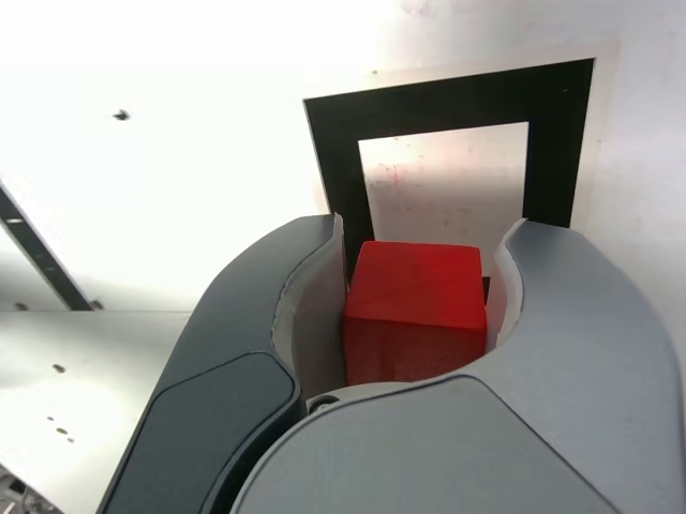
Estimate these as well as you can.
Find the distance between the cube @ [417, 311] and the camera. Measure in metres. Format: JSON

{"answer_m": 0.115}

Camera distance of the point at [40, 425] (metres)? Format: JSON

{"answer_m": 0.396}

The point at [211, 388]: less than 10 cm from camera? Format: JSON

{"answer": true}

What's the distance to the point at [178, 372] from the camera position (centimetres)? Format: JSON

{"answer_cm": 7.4}

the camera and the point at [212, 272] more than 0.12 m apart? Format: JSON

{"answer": true}

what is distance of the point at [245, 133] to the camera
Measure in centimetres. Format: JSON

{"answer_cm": 16.9}

